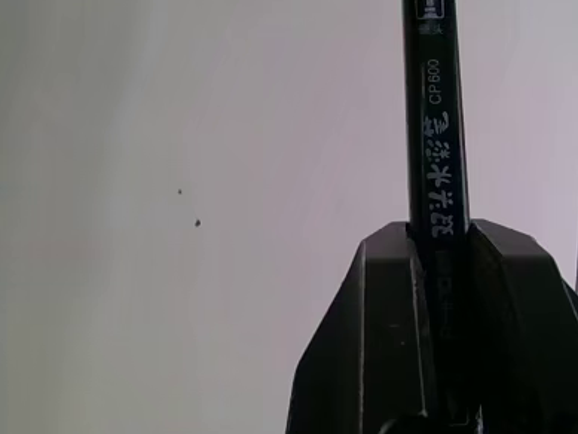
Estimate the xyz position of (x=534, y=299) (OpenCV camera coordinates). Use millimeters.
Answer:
(29, 10, 67)

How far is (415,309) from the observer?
0.068 meters

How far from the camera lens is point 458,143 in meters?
0.087

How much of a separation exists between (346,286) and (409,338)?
1.3 centimetres

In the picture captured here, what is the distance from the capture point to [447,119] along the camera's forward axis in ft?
0.286

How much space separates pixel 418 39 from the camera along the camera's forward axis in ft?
0.295

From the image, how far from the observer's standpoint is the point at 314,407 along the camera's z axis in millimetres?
61

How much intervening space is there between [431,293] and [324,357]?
26mm

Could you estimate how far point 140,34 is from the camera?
5.62 inches

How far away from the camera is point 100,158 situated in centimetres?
13.9

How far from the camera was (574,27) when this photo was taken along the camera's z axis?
216 mm

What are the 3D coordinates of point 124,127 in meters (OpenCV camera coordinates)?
(-0.038, -0.021, 0.141)

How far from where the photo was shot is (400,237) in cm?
8.7

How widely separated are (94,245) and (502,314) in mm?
98

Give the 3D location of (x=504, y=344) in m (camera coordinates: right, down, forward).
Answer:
(0.025, 0.015, 0.067)
